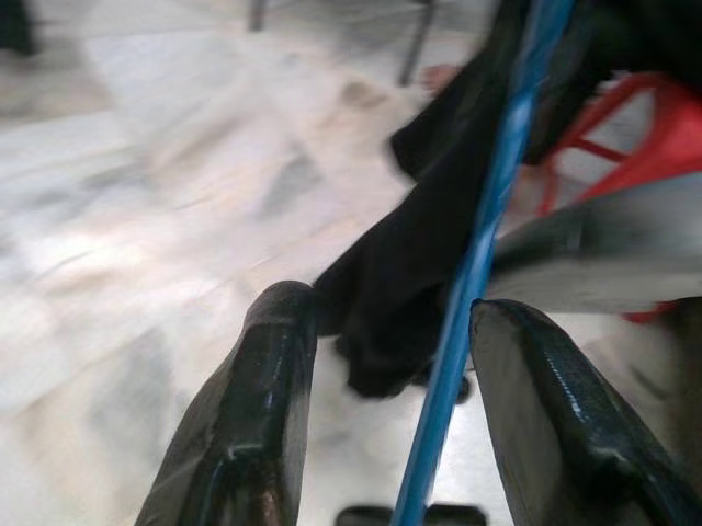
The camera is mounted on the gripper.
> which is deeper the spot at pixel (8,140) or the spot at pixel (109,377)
It's the spot at pixel (8,140).
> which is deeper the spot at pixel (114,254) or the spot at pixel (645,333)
It's the spot at pixel (645,333).
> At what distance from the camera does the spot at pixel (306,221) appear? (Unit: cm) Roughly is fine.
Estimated at 96cm.
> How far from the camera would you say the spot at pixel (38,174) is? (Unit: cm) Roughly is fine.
It's 90cm away.
